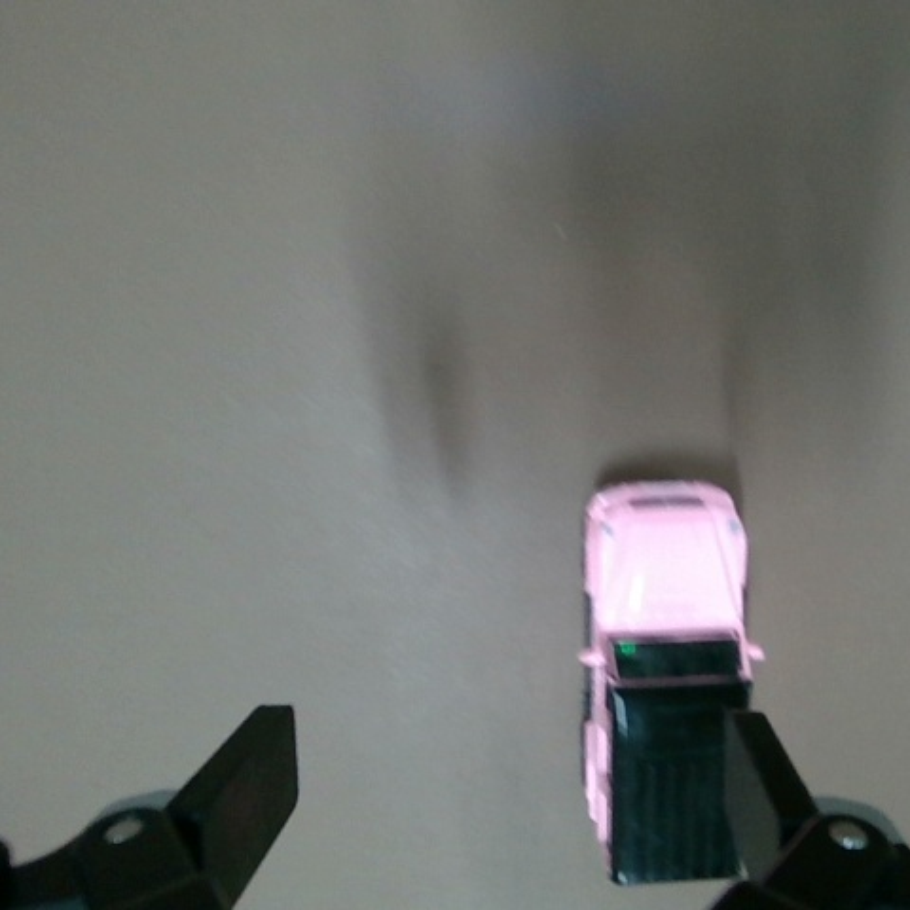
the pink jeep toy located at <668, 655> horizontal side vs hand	Right
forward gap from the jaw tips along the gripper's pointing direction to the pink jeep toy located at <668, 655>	56 mm
